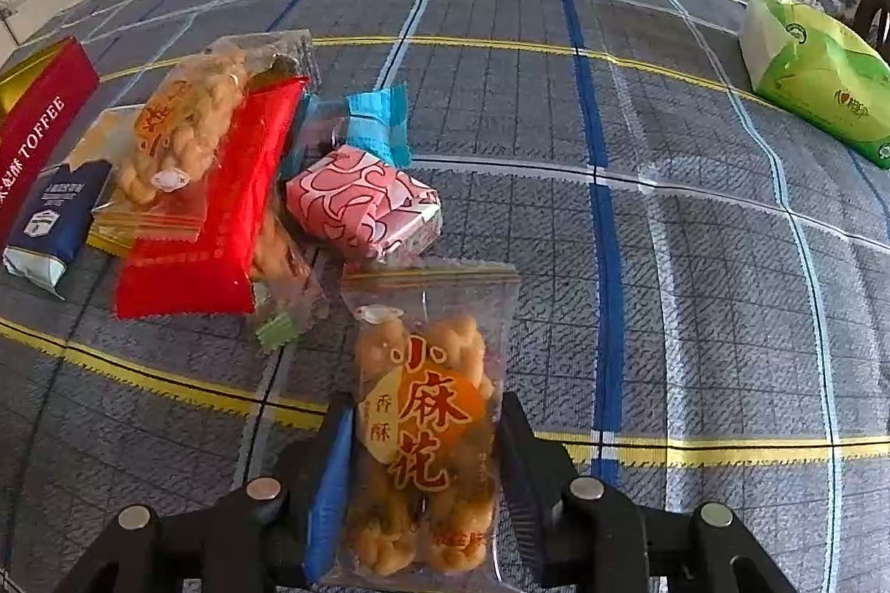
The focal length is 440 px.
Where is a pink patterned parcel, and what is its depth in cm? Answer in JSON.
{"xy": [356, 203], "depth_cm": 13.7}
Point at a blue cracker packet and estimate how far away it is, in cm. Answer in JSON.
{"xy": [47, 261], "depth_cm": 15.2}
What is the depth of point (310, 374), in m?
0.14
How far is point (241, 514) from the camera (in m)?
0.07
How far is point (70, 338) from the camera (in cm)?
14.5
